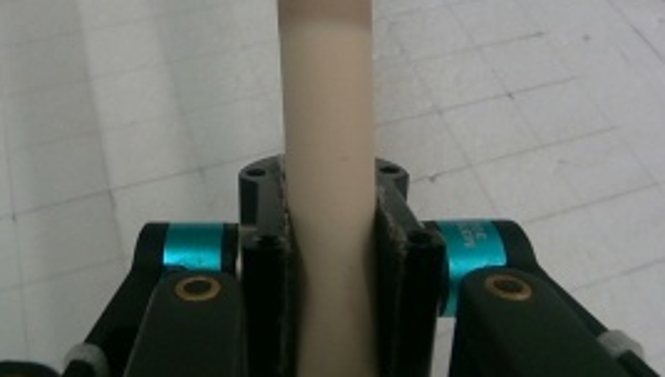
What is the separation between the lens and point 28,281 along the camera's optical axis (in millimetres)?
121

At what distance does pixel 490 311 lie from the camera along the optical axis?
66 mm

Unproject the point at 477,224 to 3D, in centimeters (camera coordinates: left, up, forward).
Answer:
(-2.1, -0.5, 8.2)

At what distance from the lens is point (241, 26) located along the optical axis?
0.558 ft

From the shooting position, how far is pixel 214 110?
0.15 m

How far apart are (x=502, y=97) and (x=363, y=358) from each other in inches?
4.40

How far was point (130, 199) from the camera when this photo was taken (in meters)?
0.14

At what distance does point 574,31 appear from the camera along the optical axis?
190 millimetres

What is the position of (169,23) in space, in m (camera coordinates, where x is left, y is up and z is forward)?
(0.052, 0.053, 0.167)

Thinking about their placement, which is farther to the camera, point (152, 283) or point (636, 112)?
point (636, 112)

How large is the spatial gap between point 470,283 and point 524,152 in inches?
3.93

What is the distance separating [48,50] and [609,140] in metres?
0.17

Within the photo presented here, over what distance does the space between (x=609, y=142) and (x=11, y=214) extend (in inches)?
6.58

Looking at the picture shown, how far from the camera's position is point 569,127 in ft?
0.55

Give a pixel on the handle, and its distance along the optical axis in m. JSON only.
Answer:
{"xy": [331, 73], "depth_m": 0.075}

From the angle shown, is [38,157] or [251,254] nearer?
[251,254]

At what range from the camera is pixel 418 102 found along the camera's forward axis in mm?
165
